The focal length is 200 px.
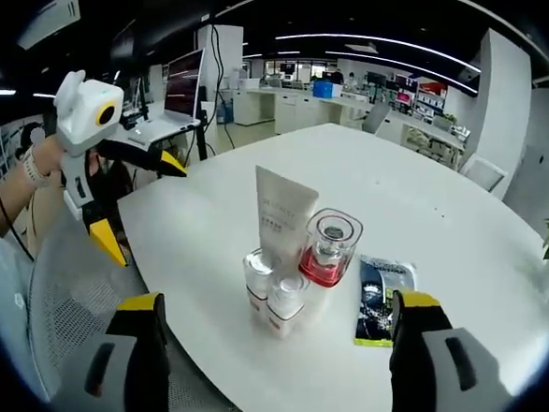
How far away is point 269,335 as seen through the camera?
8.18 inches

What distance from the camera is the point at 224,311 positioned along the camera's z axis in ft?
0.764

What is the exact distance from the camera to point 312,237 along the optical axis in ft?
0.486

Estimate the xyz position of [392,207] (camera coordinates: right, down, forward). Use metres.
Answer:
(0.289, 0.003, 0.424)

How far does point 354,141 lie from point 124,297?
0.952 m

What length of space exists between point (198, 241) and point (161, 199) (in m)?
0.192

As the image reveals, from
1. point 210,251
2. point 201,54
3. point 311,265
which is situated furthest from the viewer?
point 201,54

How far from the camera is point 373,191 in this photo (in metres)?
0.477

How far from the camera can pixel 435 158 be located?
267.2cm

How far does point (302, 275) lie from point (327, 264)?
0.078 feet

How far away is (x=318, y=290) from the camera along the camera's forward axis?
0.498 feet

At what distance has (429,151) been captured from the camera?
2860 mm

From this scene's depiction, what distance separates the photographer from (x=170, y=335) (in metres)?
0.193

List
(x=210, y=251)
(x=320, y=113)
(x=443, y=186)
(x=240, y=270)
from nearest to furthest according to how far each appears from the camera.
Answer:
(x=240, y=270) → (x=210, y=251) → (x=443, y=186) → (x=320, y=113)

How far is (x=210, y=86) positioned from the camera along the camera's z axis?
3.341m

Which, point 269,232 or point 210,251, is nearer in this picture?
point 269,232

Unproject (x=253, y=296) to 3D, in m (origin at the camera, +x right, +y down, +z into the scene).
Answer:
(-0.021, 0.089, 0.180)

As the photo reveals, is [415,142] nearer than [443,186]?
No

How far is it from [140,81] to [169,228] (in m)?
1.256

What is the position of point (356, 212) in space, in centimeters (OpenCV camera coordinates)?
(18.1, 1.3, 40.8)

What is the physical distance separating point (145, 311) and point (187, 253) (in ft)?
0.844

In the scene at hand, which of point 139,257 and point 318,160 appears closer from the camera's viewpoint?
point 139,257

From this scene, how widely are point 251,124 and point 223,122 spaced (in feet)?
1.843
